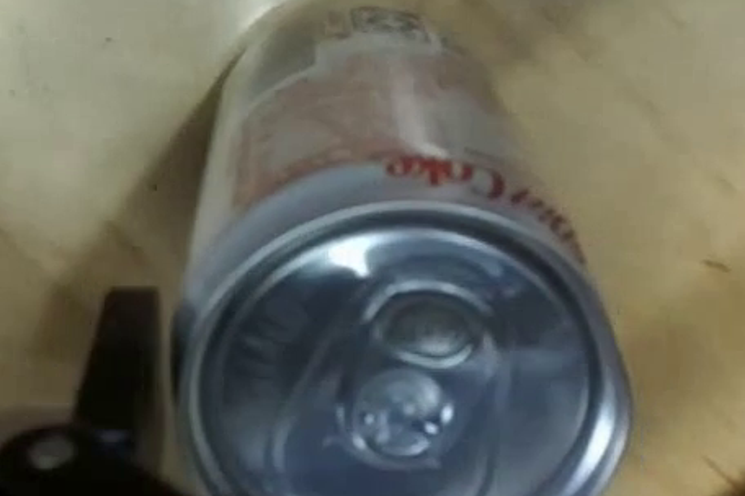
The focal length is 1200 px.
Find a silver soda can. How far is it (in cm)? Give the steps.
Position in the image: (397, 348)
Endpoints: (177, 373), (568, 224)
Apparent size = √((568 - 177)² + (373 - 224)²) = 418 px
True size ≈ 5.2 cm
Distance from the camera = focal length · true size / apparent size = 1200 · 5.2 / 418 = 14.9 cm
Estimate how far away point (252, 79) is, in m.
0.212
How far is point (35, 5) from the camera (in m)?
0.227
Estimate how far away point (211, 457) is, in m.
0.152
